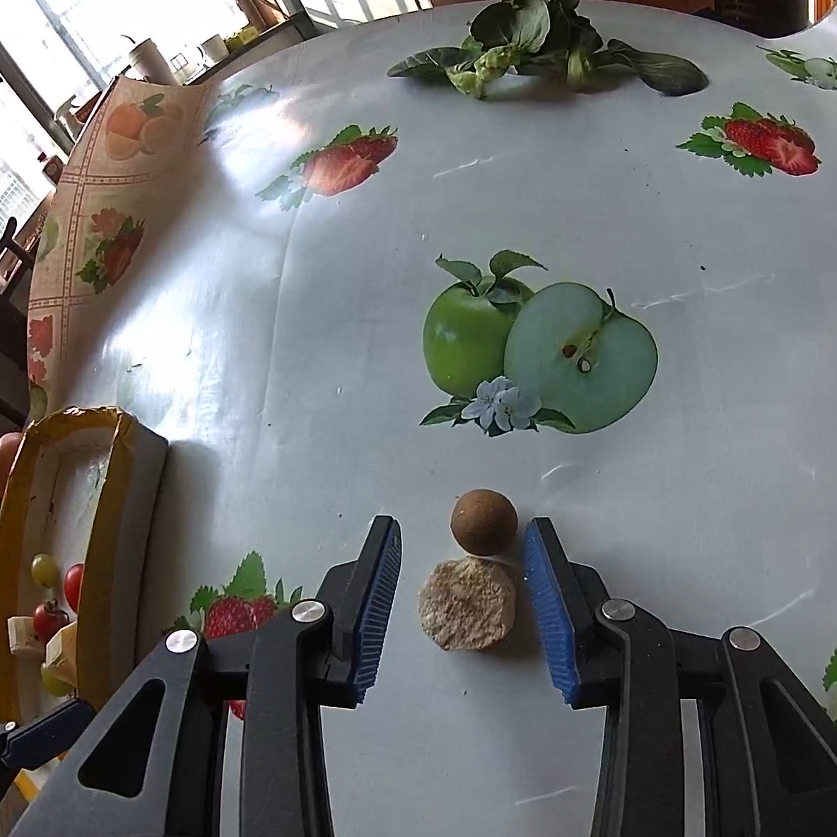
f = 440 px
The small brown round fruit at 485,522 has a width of 20 mm.
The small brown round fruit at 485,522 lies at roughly 128 mm from the camera.
